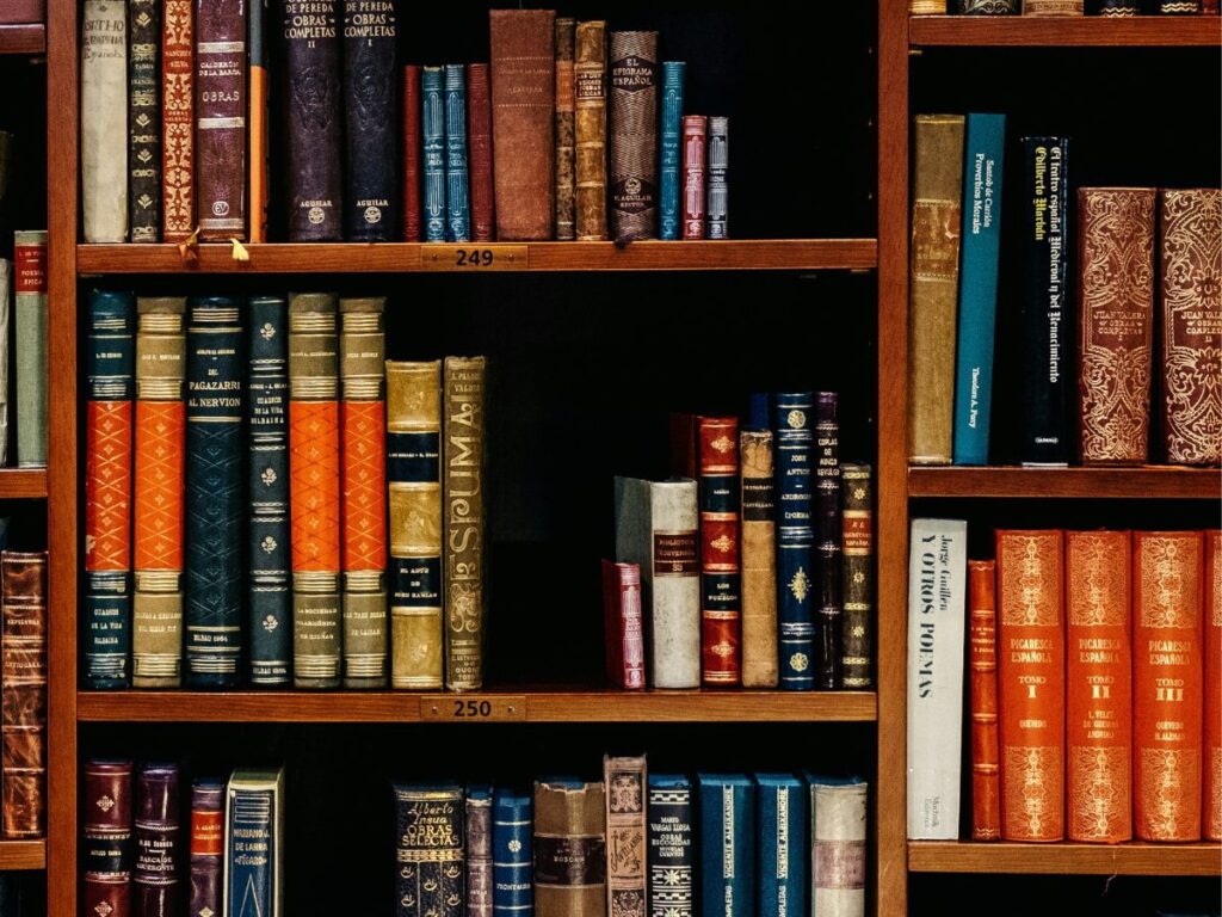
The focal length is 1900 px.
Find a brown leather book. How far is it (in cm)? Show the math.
Location: (1115, 322)
Opposite edges: (1115, 189), (1115, 462)
Apparent span = 462 - 189 = 273 px
Physical span ≈ 16.4 cm
Distance = focal length × physical span / apparent span = 1900 × 16.4 / 273 = 114.1 cm
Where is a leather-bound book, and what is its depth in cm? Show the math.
Location: (106, 488)
Opposite edges: (106, 685), (110, 294)
Apparent span = √((110 - 106)² + (685 - 294)²) = 391 px
Physical span ≈ 23.7 cm
Distance = focal length × physical span / apparent span = 1900 × 23.7 / 391 = 115.2 cm
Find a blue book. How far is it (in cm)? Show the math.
Location: (979, 288)
Opposite edges: (969, 463), (986, 116)
Apparent span = √((986 - 969)² + (463 - 116)²) = 347 px
Physical span ≈ 20.9 cm
Distance = focal length × physical span / apparent span = 1900 × 20.9 / 347 = 114.4 cm
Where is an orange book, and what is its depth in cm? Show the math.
Location: (1031, 683)
Opposite edges: (1029, 531), (1034, 841)
Apparent span = √((1034 - 1029)² + (841 - 531)²) = 310 px
Physical span ≈ 18.5 cm
Distance = focal length × physical span / apparent span = 1900 × 18.5 / 310 = 113.4 cm
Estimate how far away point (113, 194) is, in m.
1.14
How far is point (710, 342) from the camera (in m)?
1.36
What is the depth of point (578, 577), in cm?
136.2
